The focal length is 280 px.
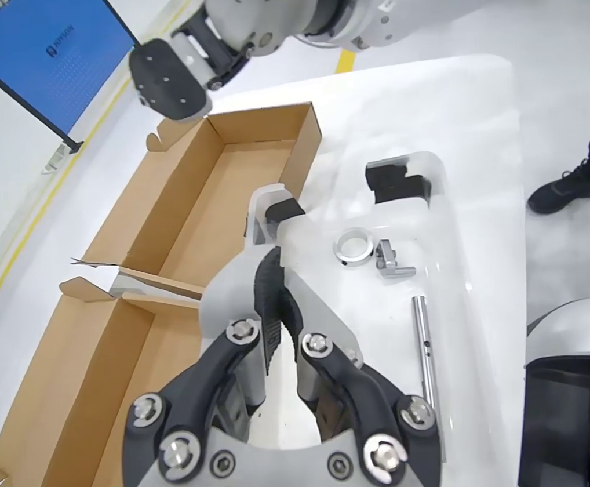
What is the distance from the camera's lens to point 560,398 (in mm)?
526

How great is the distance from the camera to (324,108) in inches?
20.22

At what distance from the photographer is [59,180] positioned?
2.354 metres

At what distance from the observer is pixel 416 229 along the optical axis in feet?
1.120

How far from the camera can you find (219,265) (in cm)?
41.0

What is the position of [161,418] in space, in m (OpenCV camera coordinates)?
(-0.034, 0.044, 0.064)

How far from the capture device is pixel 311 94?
1.793 feet

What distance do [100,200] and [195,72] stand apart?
2.239 meters

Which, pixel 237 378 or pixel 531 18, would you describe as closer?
pixel 237 378

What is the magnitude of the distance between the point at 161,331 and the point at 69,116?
3197mm

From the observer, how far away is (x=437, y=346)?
0.270 meters

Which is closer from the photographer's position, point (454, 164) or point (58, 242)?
point (454, 164)

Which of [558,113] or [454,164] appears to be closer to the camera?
[454,164]

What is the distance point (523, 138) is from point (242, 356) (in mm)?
1449

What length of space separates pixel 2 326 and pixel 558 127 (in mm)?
3250

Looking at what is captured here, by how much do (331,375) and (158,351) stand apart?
366mm

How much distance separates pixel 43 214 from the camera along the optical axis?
2.159m

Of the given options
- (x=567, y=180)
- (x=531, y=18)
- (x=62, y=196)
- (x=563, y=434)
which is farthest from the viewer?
(x=62, y=196)

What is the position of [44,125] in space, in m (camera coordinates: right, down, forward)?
(-2.236, -1.073, 2.338)

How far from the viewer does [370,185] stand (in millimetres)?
316

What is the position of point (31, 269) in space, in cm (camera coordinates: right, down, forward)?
(-193.4, 17.5, 183.8)

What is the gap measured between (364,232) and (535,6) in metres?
2.047

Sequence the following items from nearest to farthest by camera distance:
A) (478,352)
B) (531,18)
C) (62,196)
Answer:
(478,352) → (531,18) → (62,196)
